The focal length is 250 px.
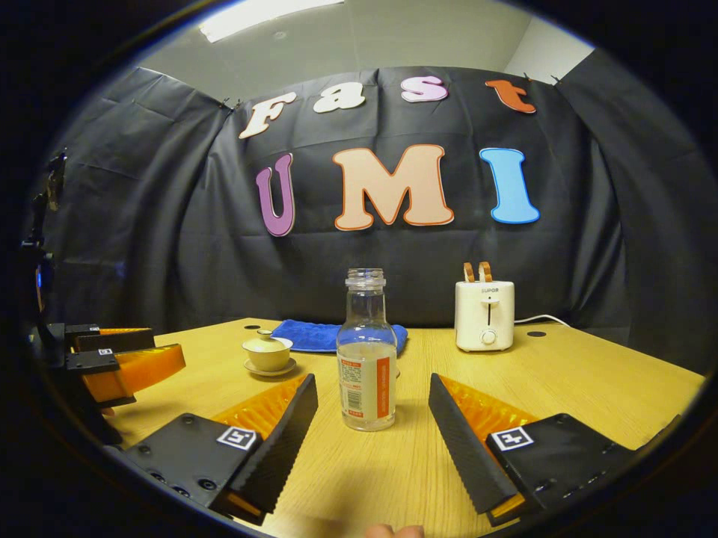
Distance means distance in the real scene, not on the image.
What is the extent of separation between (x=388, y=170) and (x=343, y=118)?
14.04 inches

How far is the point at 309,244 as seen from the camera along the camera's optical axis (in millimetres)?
765

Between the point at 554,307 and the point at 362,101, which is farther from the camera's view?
the point at 362,101

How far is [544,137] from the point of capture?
51.9 centimetres

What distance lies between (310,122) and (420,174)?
1.804ft

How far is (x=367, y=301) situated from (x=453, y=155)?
66.6 cm

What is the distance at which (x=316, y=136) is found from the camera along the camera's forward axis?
30.47 inches

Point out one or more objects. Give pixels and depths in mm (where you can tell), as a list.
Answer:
- water bottle [366, 359]
- teacup [267, 353]: 339 mm
- white toaster [485, 315]: 420 mm

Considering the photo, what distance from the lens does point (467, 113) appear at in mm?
614

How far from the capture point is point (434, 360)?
426 millimetres

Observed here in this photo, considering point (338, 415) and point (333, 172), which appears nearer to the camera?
point (338, 415)

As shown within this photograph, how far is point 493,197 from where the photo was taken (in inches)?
23.54

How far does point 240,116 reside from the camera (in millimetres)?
922

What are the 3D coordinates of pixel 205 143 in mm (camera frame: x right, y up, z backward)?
(-826, 742, -887)

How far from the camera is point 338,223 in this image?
727 millimetres

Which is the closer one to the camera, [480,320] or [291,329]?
[480,320]

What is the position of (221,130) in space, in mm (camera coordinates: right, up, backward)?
(-770, 854, -924)

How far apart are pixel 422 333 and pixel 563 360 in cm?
40.7
